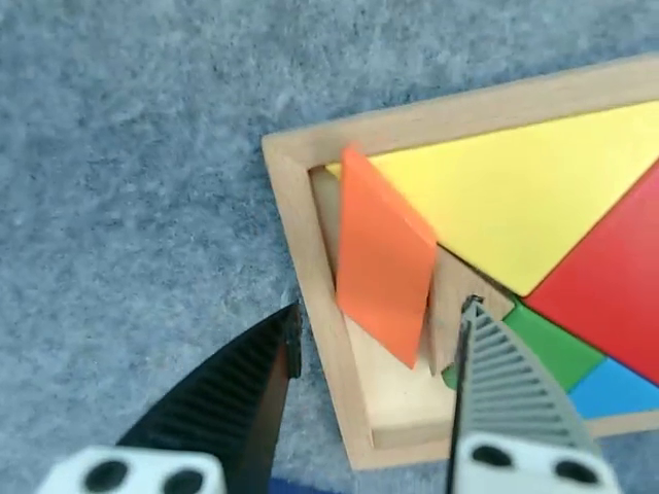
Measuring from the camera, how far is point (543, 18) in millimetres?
112

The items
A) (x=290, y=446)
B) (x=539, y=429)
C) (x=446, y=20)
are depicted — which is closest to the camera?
(x=539, y=429)

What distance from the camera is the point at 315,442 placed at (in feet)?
0.56

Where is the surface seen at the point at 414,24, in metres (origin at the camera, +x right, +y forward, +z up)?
(0.021, 0.113, 0.054)

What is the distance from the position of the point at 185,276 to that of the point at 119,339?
0.03m

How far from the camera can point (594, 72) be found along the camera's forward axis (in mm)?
110

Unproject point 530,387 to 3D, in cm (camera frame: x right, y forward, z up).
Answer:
(3.9, 9.1, -2.7)

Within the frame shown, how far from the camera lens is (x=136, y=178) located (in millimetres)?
130

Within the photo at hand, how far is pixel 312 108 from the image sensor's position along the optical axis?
0.12 metres

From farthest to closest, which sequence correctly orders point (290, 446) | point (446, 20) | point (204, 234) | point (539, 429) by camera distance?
point (290, 446)
point (204, 234)
point (446, 20)
point (539, 429)

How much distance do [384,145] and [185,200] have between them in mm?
58

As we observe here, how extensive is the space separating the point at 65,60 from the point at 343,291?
94 mm

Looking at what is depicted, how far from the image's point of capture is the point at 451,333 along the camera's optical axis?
0.14 meters

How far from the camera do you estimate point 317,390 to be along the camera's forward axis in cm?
16.0

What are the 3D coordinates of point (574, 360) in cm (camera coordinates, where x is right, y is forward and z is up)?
(7.4, 14.1, -3.4)

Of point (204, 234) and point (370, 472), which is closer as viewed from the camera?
point (204, 234)

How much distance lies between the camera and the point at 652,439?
16.6 centimetres

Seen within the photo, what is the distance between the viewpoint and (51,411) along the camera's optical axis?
6.52 inches

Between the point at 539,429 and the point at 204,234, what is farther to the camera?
the point at 204,234

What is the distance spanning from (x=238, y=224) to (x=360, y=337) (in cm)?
5.1

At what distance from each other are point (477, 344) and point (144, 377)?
0.369 ft
